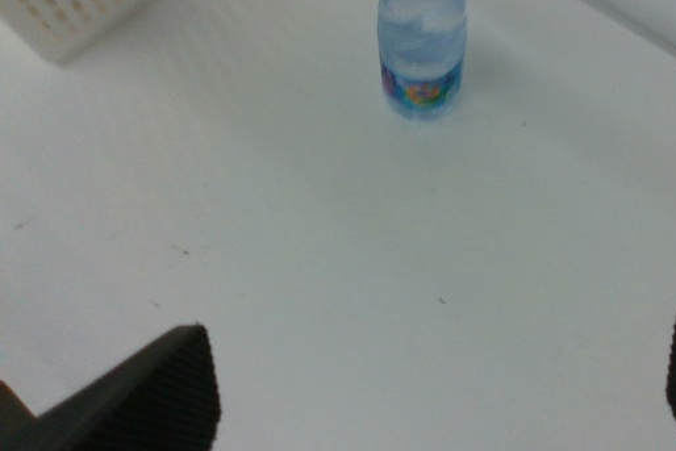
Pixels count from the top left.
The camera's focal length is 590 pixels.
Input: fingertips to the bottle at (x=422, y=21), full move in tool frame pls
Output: left: 0.005 meters, up: 0.057 meters, forward: 0.330 meters
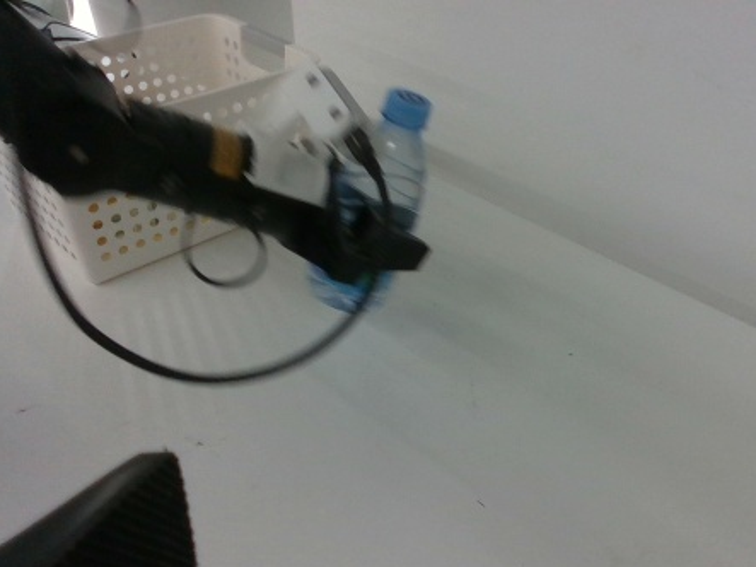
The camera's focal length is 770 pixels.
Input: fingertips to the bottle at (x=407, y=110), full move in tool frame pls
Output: left: 0.038 meters, up: 0.023 meters, forward: 0.396 meters
